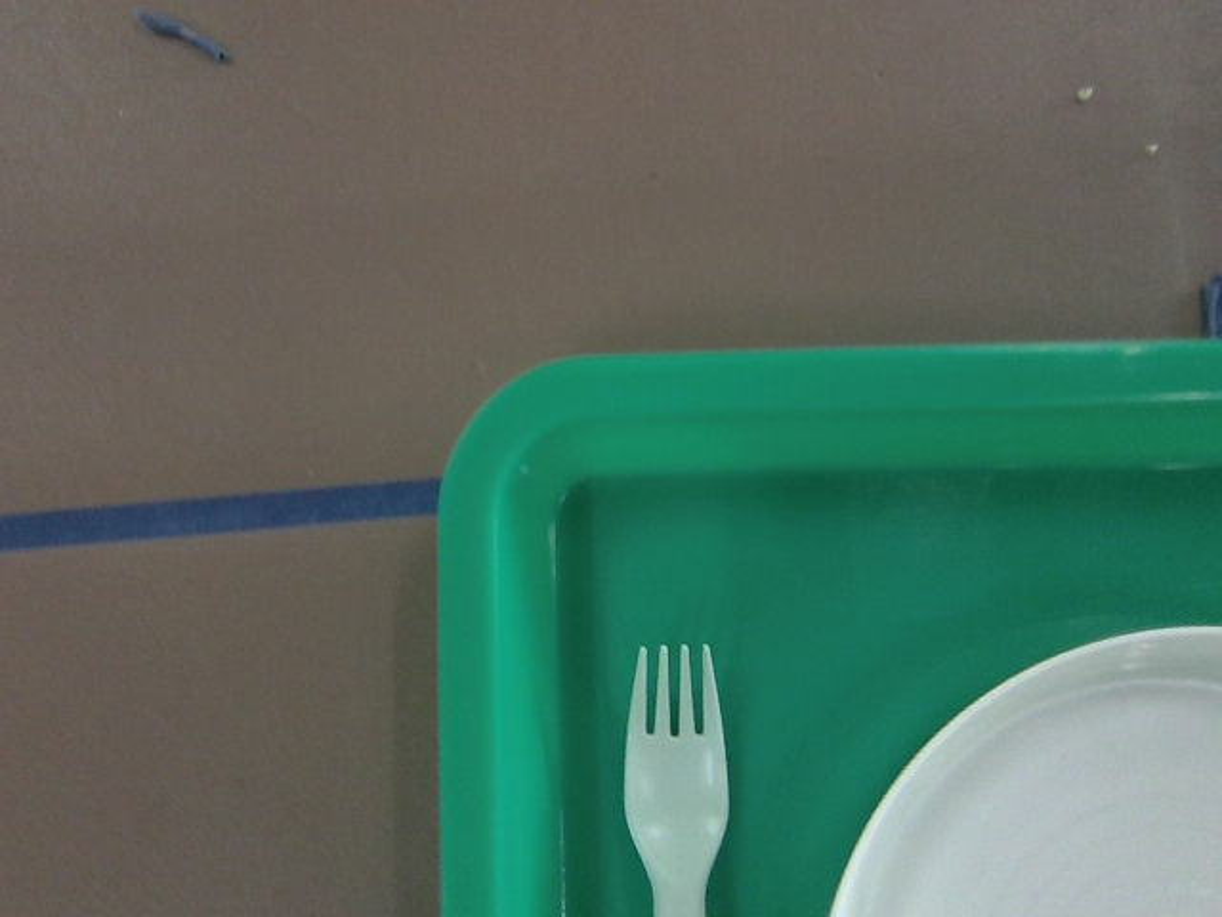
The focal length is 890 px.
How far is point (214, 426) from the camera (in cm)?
25.1
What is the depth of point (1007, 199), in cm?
24.5
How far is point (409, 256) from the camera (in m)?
0.25
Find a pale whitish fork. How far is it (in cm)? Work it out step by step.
Pixel: (676, 788)
Endpoints: (625, 781), (726, 781)
Apparent size = 726 - 625 = 101 px
Real size ≈ 2.5 cm
Depth = focal length × real size / apparent size = 890 × 2.5 / 101 = 22.0 cm
